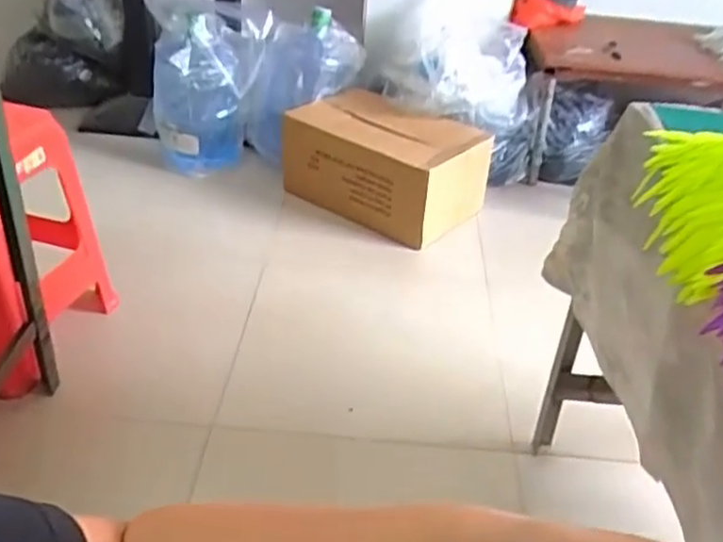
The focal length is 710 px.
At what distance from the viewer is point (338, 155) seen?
2267 mm

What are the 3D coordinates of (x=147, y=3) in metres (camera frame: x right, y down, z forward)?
(-0.722, -0.907, 2.402)

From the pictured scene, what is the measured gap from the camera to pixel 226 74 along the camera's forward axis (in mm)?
2328

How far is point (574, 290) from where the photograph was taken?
125.6 cm

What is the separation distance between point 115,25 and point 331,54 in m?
0.796

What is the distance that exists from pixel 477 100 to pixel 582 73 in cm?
39.5

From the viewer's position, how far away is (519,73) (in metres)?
2.467

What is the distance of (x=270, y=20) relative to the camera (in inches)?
102.78

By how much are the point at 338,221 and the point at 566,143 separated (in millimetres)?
1038

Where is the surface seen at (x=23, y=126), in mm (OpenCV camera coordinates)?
(-696, -298, 1477)

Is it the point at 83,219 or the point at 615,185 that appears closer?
the point at 615,185

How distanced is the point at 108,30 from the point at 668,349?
2.419 meters

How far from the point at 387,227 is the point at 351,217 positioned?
0.161 m

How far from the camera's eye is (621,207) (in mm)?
1116

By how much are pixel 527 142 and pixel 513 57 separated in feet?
1.272

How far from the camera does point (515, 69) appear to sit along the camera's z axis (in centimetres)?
246.1

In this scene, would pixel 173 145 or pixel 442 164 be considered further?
pixel 173 145

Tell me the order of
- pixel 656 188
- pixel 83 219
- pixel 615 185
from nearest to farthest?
pixel 656 188 < pixel 615 185 < pixel 83 219

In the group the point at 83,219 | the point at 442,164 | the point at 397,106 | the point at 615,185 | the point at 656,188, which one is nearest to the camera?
the point at 656,188

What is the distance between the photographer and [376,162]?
7.243 ft

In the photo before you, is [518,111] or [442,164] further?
[518,111]

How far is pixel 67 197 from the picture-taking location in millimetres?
1676

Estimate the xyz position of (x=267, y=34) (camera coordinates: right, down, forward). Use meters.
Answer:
(-0.353, -0.891, 2.659)
